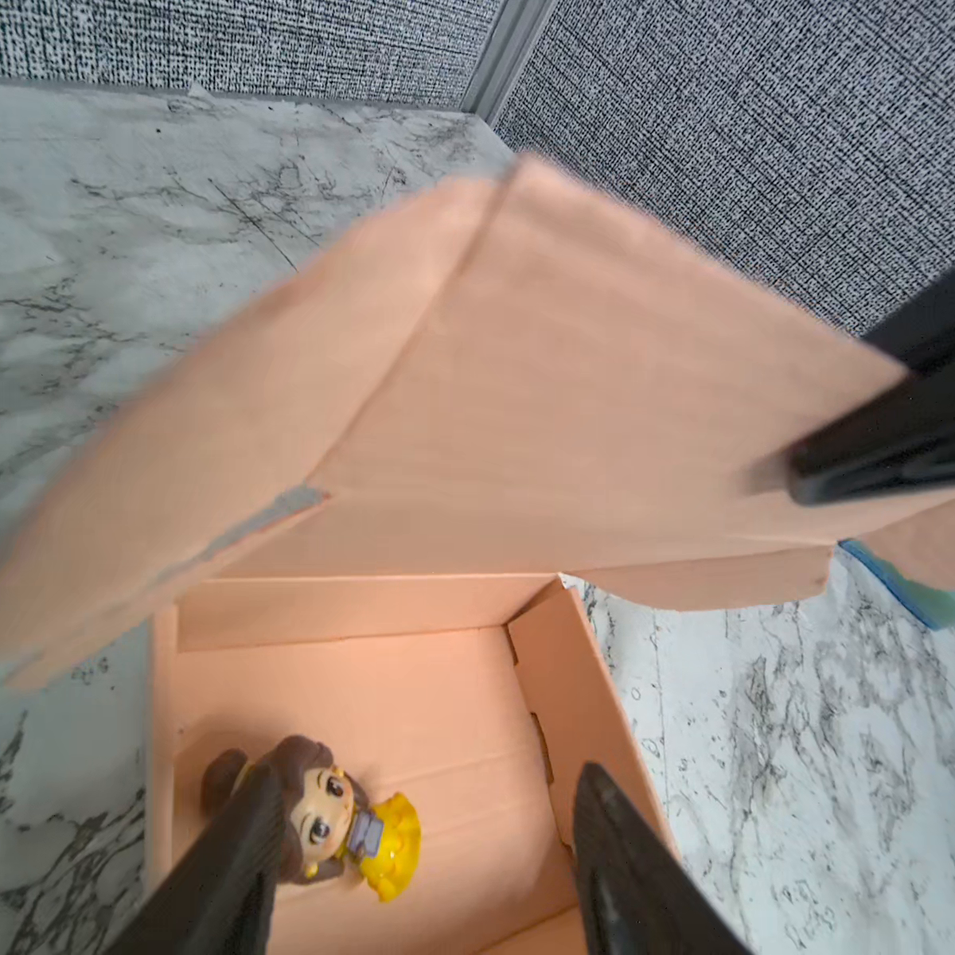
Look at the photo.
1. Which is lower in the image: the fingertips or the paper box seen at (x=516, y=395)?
the fingertips
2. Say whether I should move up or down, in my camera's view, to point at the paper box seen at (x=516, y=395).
up
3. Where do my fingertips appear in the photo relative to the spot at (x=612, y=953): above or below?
above
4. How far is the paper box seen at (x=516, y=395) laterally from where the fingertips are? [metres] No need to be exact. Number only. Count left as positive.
-0.01
